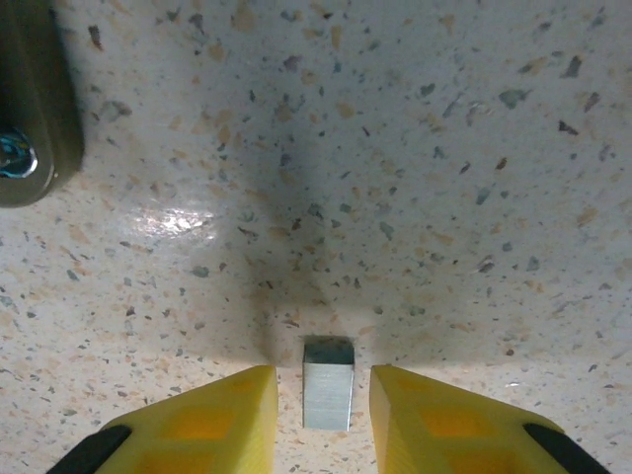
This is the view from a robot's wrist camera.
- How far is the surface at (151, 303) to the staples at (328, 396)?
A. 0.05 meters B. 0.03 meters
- A.
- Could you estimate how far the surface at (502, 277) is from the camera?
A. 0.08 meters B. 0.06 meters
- A.
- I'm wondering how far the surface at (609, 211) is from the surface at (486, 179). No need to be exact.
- 0.03 meters
